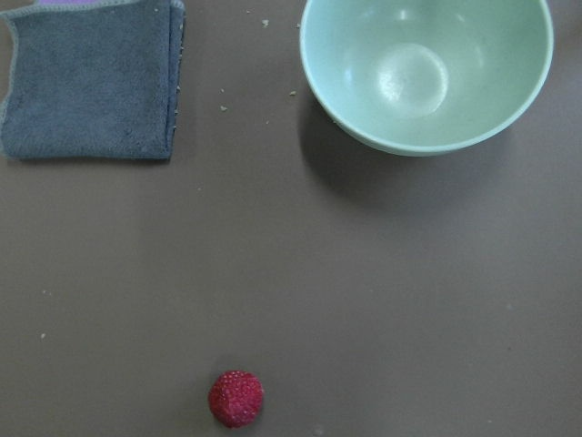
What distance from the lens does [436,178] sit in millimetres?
270

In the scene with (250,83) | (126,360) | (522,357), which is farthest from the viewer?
(250,83)

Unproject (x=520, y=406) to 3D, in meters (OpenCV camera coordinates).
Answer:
(0.133, 0.110, 0.244)

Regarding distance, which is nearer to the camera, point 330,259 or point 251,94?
point 330,259

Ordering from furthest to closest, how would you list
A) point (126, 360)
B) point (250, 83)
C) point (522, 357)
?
point (250, 83)
point (126, 360)
point (522, 357)

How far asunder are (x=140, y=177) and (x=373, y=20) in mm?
189

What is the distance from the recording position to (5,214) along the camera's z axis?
0.979 feet

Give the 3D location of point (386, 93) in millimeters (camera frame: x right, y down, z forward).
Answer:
(62, -81, 276)

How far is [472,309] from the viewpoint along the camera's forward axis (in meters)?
0.26

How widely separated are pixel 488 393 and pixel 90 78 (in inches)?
13.07

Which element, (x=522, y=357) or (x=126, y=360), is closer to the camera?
(x=522, y=357)

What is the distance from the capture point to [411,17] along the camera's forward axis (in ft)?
0.90

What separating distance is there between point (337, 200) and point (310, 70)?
8.5 centimetres

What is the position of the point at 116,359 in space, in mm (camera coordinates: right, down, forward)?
(-114, 92, 274)

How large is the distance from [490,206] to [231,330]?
0.18m

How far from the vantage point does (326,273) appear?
0.881 feet

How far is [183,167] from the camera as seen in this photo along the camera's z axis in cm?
29.1

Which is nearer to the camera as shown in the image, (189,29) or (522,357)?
(522,357)

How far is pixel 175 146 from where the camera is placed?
0.29 metres

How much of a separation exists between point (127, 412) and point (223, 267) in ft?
0.36

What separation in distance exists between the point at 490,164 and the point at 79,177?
27.9cm

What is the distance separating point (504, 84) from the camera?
24.2cm

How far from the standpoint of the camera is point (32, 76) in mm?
302
